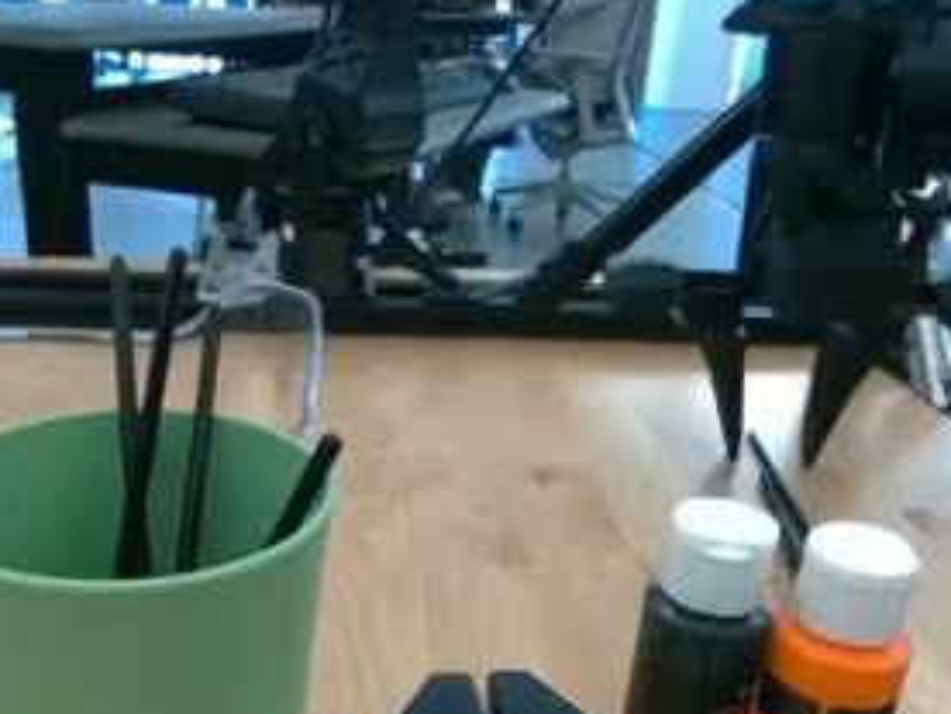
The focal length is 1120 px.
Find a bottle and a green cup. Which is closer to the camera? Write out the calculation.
Bottle: at (708, 622), depth ≈ 28.4 cm
Green cup: at (132, 677), depth ≈ 20.2 cm
Compare the depths: 20.2 < 28.4
Answer: green cup
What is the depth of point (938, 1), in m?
0.443
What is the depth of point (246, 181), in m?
1.032
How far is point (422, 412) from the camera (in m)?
0.614
